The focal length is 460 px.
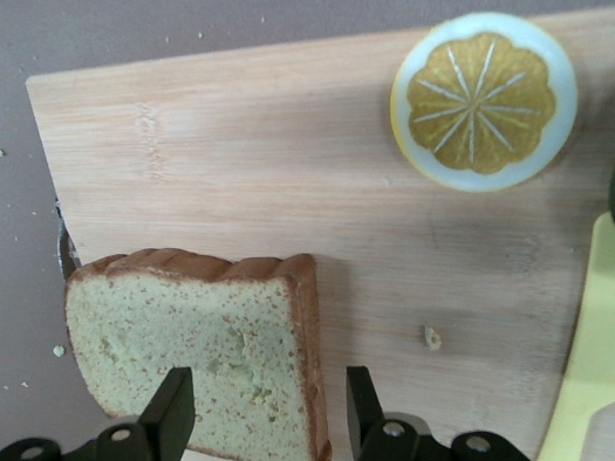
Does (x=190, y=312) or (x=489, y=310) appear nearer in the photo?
(x=489, y=310)

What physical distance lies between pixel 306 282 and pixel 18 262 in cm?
21.1

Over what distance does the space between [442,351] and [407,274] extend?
37 mm

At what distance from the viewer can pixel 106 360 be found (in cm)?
24.2

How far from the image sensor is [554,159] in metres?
0.151

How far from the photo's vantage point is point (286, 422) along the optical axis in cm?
21.3

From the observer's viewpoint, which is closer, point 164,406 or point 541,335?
point 164,406

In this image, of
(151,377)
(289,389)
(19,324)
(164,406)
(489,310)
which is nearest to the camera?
(164,406)

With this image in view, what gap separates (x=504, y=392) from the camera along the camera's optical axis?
18.7cm

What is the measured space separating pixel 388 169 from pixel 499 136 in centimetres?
4.0

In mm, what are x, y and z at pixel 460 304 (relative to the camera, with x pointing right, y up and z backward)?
(60, -29, -180)

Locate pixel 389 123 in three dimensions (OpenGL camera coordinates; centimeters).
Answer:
(3.0, 3.9, -16.5)

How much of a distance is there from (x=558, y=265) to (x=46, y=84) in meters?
0.234

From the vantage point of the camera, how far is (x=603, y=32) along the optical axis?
0.445 feet

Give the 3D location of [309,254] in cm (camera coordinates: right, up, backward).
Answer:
(0.1, -1.0, -19.6)

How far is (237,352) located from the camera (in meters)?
0.208

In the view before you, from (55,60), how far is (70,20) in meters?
0.023

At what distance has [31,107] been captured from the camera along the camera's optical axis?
9.33 inches

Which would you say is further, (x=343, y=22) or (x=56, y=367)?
(x=56, y=367)

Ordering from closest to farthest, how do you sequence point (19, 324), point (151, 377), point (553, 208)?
point (553, 208) → point (151, 377) → point (19, 324)

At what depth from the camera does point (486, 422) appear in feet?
0.639

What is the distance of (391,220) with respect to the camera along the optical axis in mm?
178

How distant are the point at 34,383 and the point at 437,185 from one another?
0.325 m
